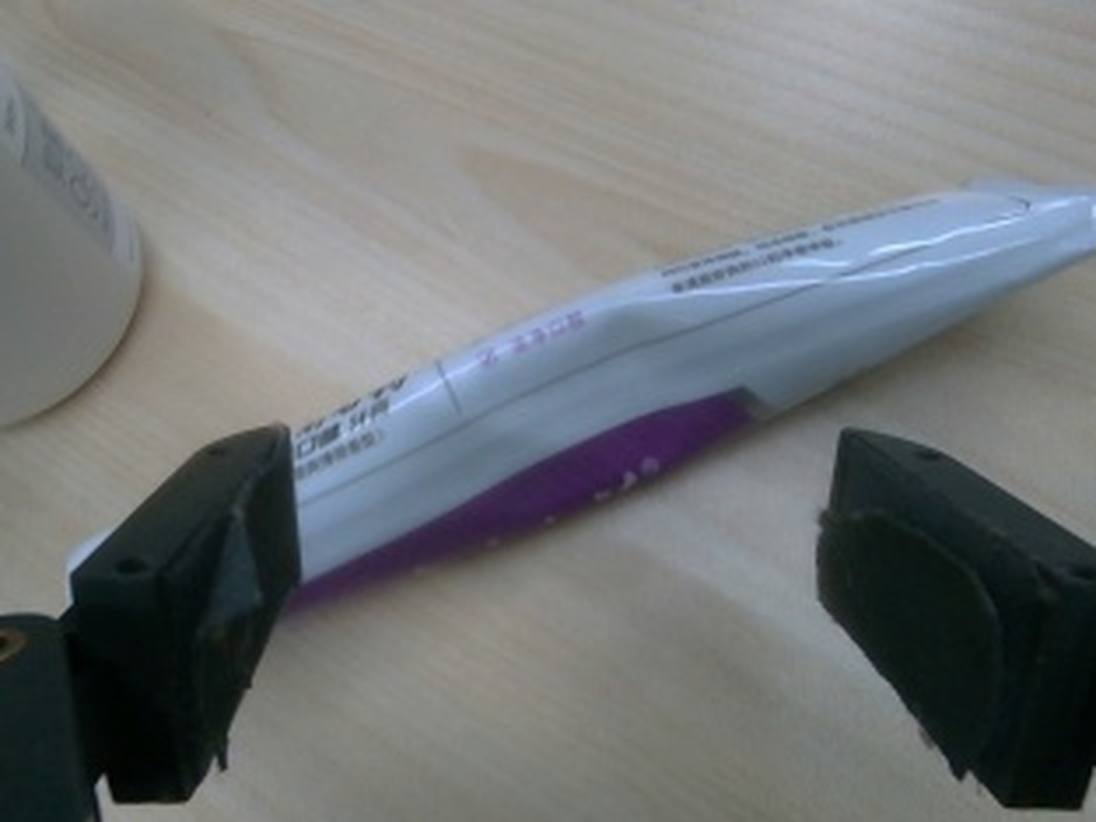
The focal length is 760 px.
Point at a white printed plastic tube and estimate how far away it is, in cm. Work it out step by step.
Pixel: (558, 411)
Edge pixels: (687, 265), (751, 420)
Apparent size = √((751 − 687)² + (420 − 265)²) = 168 px
True size ≈ 3.2 cm
Depth = focal length × true size / apparent size = 760 × 3.2 / 168 = 14.5 cm
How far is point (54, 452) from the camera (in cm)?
17.5
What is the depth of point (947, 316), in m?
0.135
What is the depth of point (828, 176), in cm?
17.1
